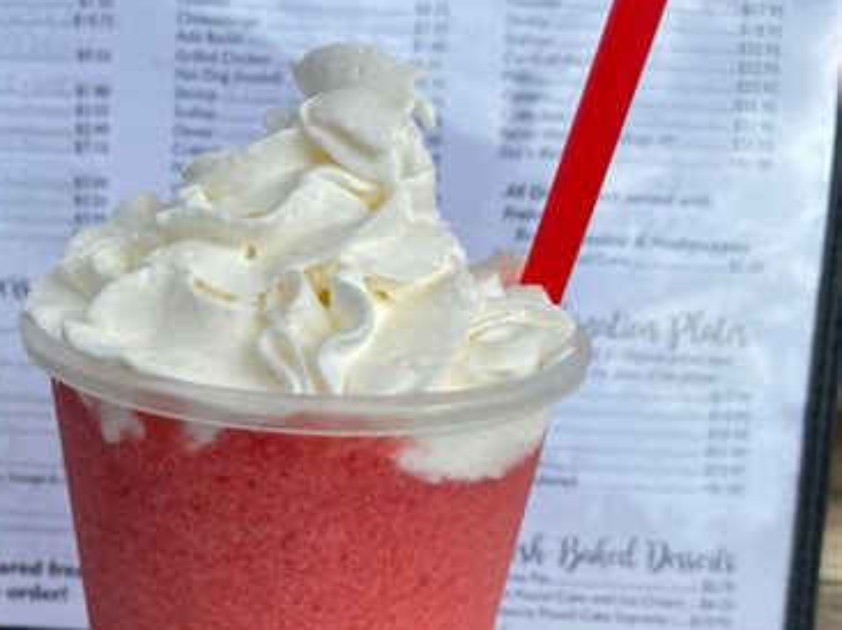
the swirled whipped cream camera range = 383 millimeters
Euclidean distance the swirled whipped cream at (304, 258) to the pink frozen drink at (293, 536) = 49 millimeters
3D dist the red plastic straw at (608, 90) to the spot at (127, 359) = 101 millimeters
